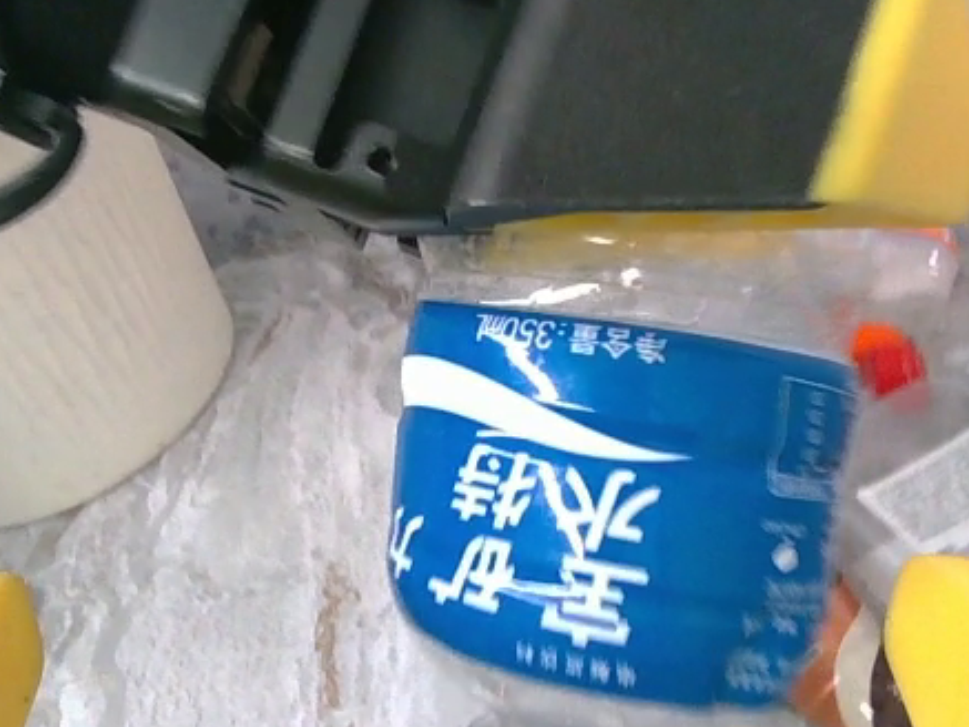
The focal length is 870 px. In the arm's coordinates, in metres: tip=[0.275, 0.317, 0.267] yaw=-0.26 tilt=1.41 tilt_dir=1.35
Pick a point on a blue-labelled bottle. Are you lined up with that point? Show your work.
Blue-labelled bottle: pixel (628, 513)
Spot straight below the gripper: (493, 680)
Gap right in the image ≈ 0.019 m
Gap up in the image ≈ 0.012 m
Image right, in the arm's axes = (cos(yaw), sin(yaw)) = (cos(-0.26), sin(-0.26)) = (0.966, -0.257)
Image up, in the arm's axes = (-sin(yaw), cos(yaw)) = (0.257, 0.966)
Move = gap right * image right + gap up * image up = 0.019 * (0.966, -0.257) + 0.012 * (0.257, 0.966) = (0.021, 0.007) m
New position = tip + move = (0.275, 0.317) + (0.021, 0.007) = (0.296, 0.324) m
Distance to move = sqrt(0.021^2 + 0.007^2) = 0.022 m
Lined up (within 0.02 m)? 0.022 >= 0.02, so no
